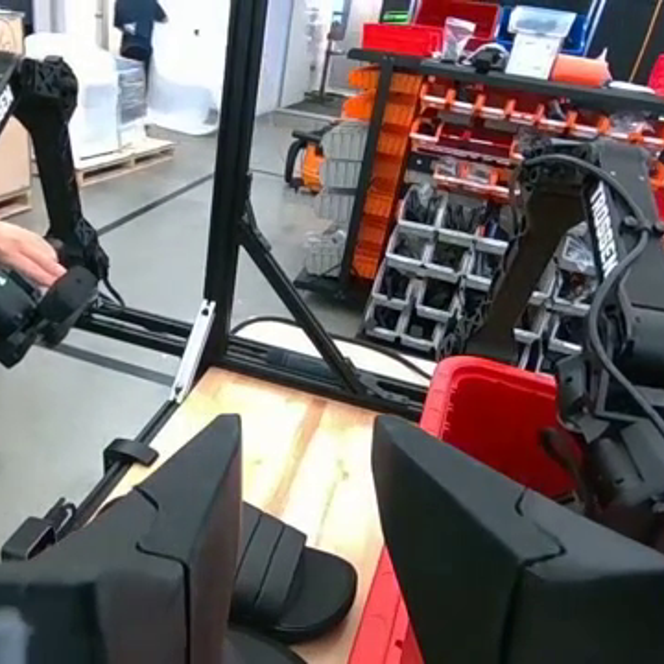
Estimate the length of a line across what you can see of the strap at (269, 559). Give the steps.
Real span ≈ 9.6 cm
Endpoints: (263, 621), (274, 518)
Apparent span = sqrt((274 - 263)^2 + (621 - 518)^2) = 104 px
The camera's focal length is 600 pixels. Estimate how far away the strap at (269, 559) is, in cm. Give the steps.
Distance from the camera = focal length * real span / apparent span = 600 * 9.6 / 104 = 55.4 cm
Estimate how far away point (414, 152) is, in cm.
229.9
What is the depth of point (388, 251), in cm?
227.4
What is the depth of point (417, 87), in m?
2.216
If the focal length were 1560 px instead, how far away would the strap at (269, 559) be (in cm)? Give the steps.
Distance from the camera = focal length * real span / apparent span = 1560 * 9.6 / 104 = 144.0 cm
